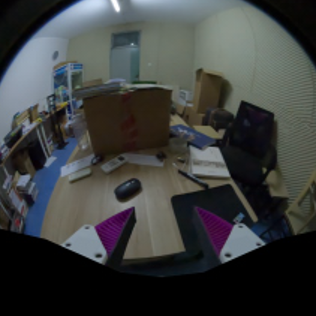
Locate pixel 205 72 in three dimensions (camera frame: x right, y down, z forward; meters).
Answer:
(0.724, -1.315, 1.596)

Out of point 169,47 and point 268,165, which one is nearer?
point 268,165

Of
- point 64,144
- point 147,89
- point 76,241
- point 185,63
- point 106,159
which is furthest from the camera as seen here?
point 185,63

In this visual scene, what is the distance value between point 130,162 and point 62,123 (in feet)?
10.182

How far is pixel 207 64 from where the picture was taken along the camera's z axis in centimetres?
226.4

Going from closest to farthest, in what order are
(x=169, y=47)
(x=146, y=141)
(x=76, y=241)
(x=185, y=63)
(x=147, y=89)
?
1. (x=76, y=241)
2. (x=147, y=89)
3. (x=146, y=141)
4. (x=169, y=47)
5. (x=185, y=63)

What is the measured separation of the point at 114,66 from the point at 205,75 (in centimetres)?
260.4

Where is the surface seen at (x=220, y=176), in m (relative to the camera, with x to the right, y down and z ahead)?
(0.261, 0.075, 0.498)

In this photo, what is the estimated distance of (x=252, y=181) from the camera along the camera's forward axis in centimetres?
83.1

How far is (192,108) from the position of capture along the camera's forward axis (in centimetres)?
237.1

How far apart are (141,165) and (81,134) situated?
15.38 inches

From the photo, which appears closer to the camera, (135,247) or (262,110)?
(135,247)

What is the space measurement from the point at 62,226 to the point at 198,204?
476 mm

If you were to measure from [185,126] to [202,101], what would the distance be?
4.585ft

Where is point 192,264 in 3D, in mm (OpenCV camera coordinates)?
(185, 591, 522)

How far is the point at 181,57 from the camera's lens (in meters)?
2.861

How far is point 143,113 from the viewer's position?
57.2cm

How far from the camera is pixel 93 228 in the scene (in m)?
0.095

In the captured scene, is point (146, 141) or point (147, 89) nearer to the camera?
point (147, 89)

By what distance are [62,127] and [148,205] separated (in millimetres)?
3112

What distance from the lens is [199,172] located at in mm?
512

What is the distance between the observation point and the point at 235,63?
4.468 feet

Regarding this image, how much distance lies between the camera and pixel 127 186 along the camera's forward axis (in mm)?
436
